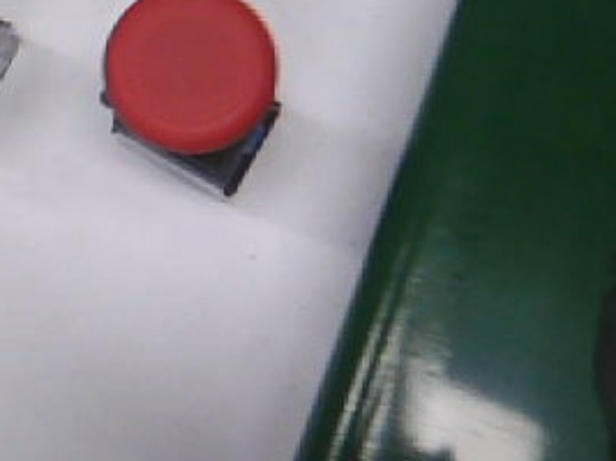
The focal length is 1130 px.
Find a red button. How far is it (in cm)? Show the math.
Position in the image: (190, 51)
Endpoints: (104, 69), (275, 69)
Span in pixels = 275 - 104 = 171 px
True span ≈ 3.7 cm
Depth = focal length * true span / span in pixels = 1130 * 3.7 / 171 = 24.5 cm
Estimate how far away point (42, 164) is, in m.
0.314
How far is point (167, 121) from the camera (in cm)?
24.1
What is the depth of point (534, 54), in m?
0.252
